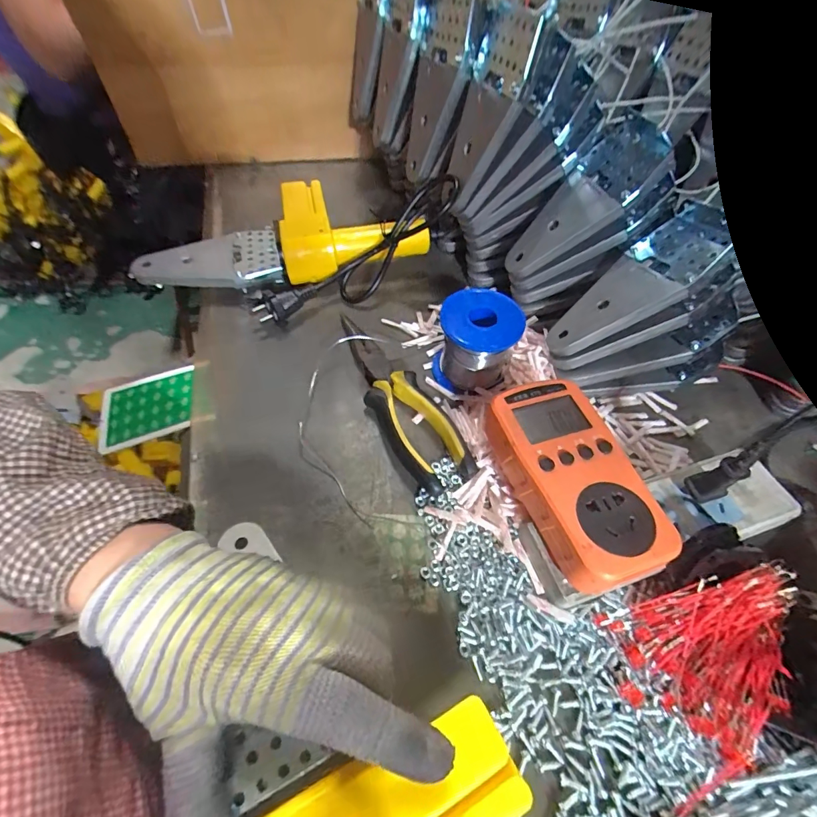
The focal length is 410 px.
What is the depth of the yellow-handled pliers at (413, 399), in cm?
31.8
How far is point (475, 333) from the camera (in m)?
0.298
